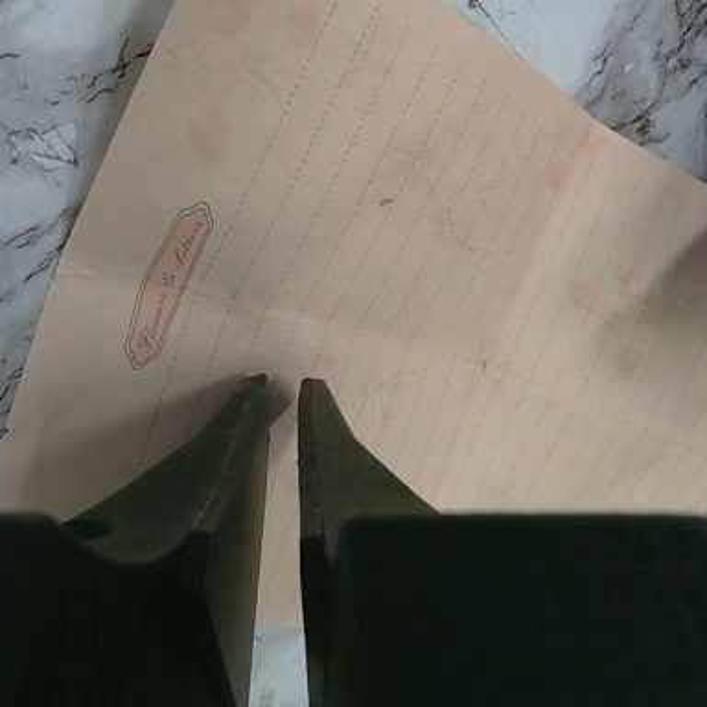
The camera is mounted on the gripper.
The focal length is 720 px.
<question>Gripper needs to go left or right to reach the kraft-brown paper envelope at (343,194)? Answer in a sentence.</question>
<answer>It's right for the kraft-brown paper envelope.</answer>
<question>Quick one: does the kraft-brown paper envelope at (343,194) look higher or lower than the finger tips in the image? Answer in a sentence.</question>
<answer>In the image, the kraft-brown paper envelope at (343,194) appears higher than the finger tips.</answer>
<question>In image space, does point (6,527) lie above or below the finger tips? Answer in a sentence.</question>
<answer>Point (6,527) appears below the finger tips in the image.</answer>
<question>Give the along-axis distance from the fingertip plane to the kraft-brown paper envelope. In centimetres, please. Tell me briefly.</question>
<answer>Estimated 3.6 centimetres.</answer>
